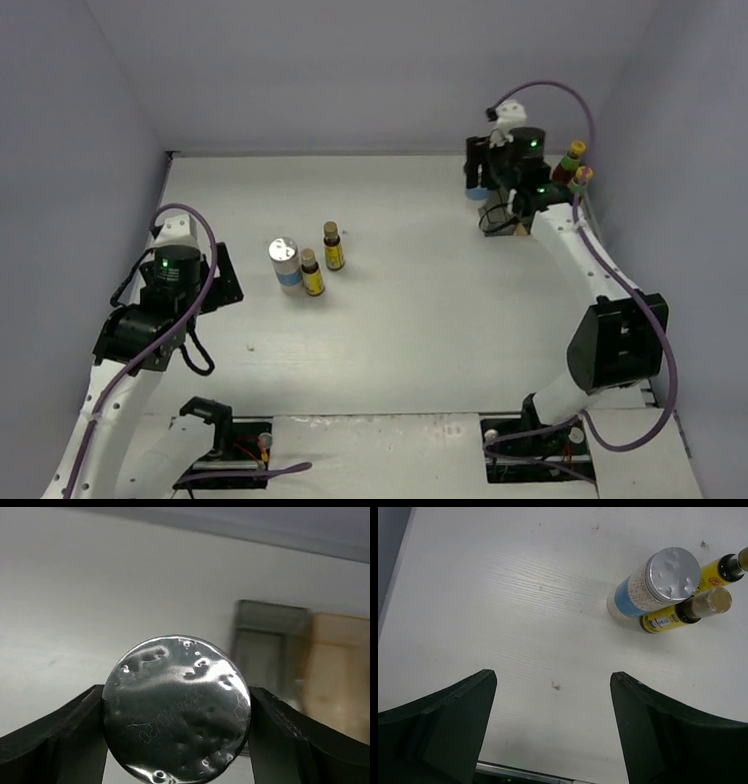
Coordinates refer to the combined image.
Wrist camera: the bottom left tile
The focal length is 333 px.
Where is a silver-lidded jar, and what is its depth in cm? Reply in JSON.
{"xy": [176, 711], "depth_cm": 12.0}
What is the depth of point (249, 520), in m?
0.461
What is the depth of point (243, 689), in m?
0.121
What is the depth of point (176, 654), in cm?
12.5
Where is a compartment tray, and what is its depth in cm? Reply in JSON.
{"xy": [340, 673], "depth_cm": 39.5}
